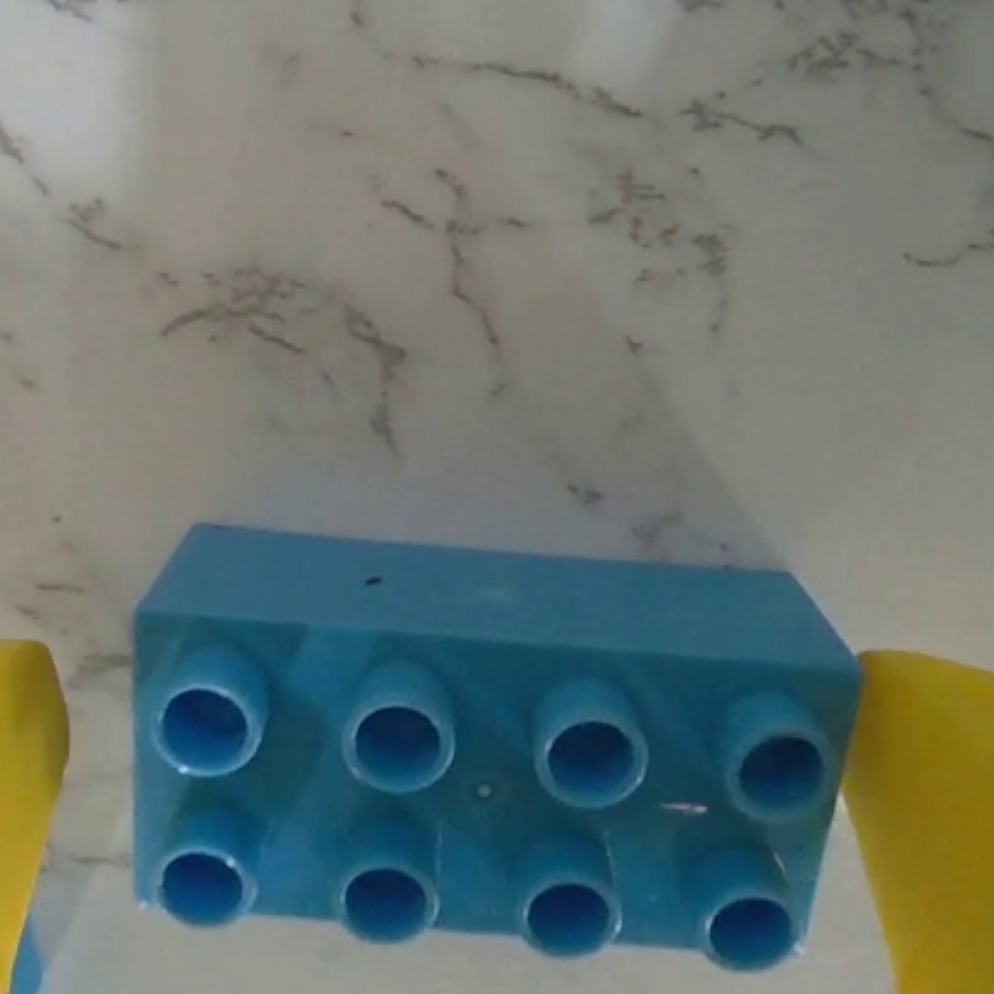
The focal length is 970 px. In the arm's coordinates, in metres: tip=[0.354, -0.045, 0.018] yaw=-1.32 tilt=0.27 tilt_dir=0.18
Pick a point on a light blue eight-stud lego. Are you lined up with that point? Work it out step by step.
Light blue eight-stud lego: at (494, 773)
Going straight down, the gripper lands at: (450, 698)
Error right in the image ≈ 0.004 m
Error up in the image ≈ 0.000 m
Image right, in the arm's axes = (cos(yaw), sin(yaw)) = (cos(-1.32), sin(-1.32)) = (0.248, -0.969)
Image up, in the arm's axes = (-sin(yaw), cos(yaw)) = (0.969, 0.248)
Move = error right × image right + error up × image up = 0.004 × (0.248, -0.969) + 0.000 × (0.969, 0.248) = (0.001, -0.004) m
Target = tip + move = (0.354, -0.045) + (0.001, -0.004) = (0.355, -0.049) m
Distance to move = √(0.001² + (-0.004)²) = 0.004 m
Lined up (within 0.02 m)? 0.004 < 0.02, so yes
